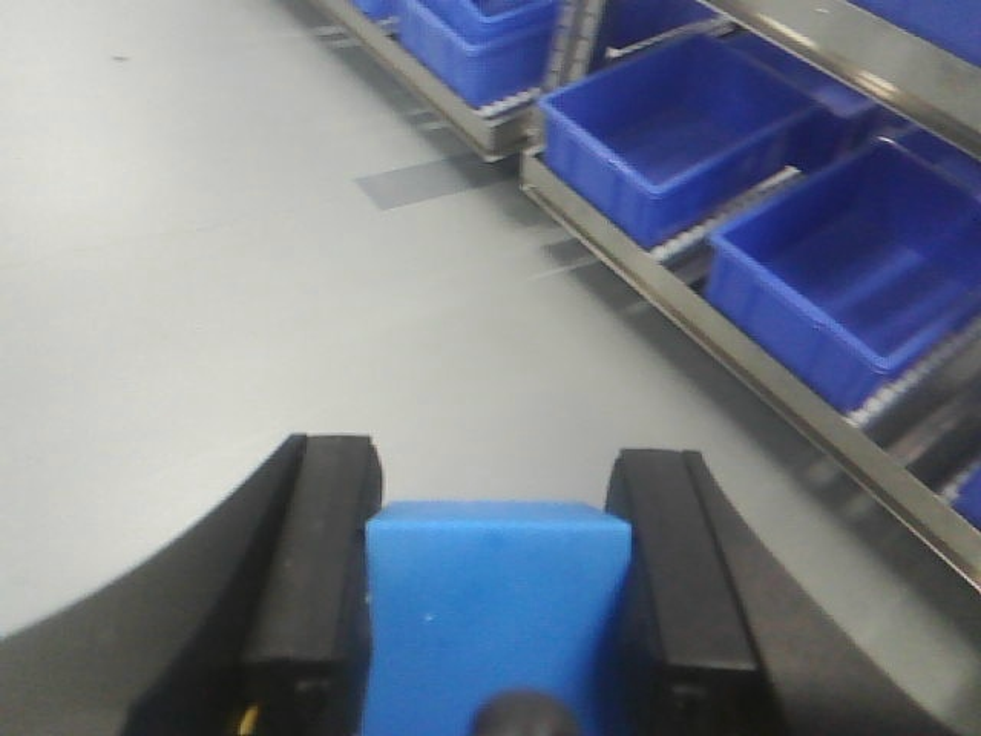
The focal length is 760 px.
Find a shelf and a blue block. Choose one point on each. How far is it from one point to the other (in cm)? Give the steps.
Shelf: pixel (722, 330), depth: about 139.1 cm
Blue block: pixel (497, 614), depth: about 10.7 cm
Offset across the image: about 45.1 cm
Depth offset = 139.1 - 10.7 = 128.4 cm
Total distance = sqrt(offset across the image^2 + depth offset^2) = sqrt(45.1^2 + 128.4^2) = 136.1 cm
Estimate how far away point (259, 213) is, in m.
1.701
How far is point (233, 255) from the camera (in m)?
1.597
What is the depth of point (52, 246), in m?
1.538
